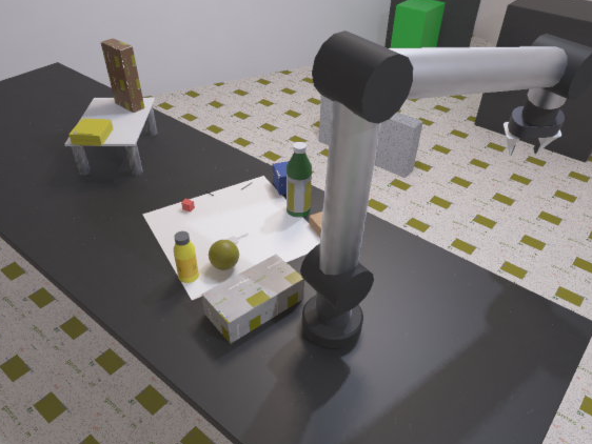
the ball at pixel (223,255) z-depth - 103.4 centimeters
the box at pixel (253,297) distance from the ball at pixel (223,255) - 13.7 centimeters
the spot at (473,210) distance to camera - 246.9 centimeters
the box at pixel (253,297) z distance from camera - 94.2 centimeters
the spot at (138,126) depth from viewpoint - 134.6 centimeters
